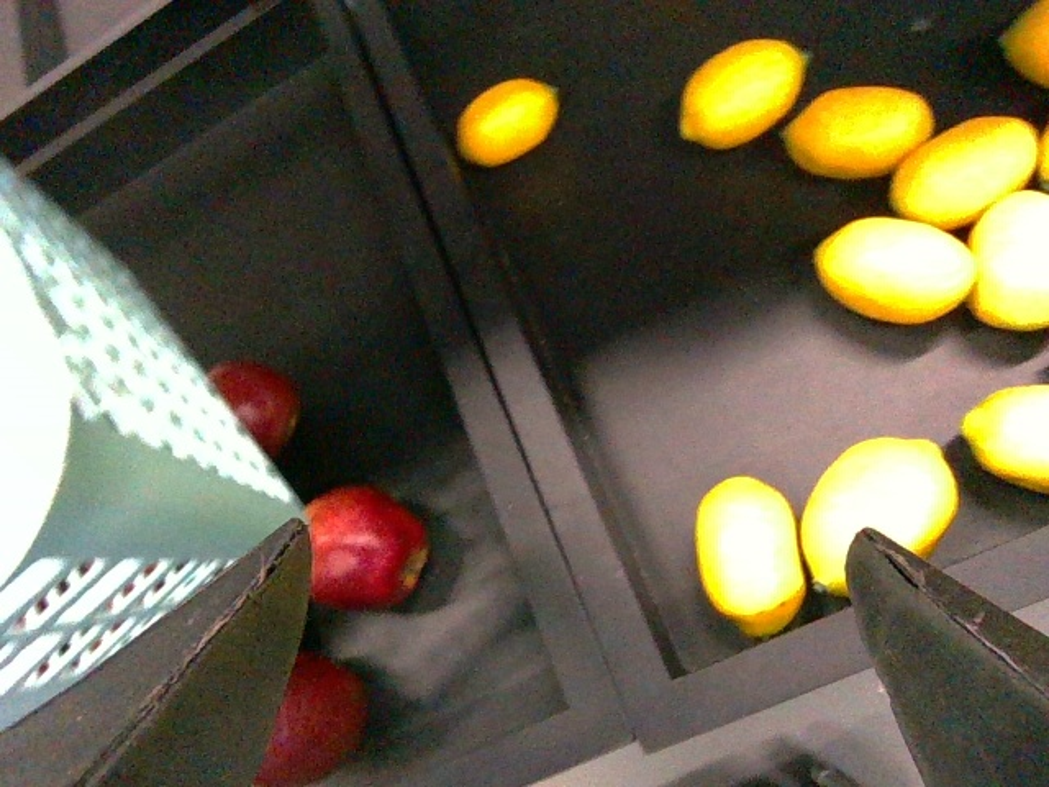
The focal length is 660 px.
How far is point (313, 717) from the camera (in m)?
0.365
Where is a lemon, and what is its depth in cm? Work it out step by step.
Pixel: (879, 512)
Endpoints: (802, 543), (950, 471)
Span in the image = sqrt((950 - 802)^2 + (543 - 471)^2) = 165 px
Physical span ≈ 8.0 cm
Distance from the camera = focal length * physical span / span in the image = 660 * 8.0 / 165 = 32.0 cm
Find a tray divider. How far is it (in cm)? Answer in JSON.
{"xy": [499, 374], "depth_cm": 41.4}
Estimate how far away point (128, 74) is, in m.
0.673
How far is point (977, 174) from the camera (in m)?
0.372
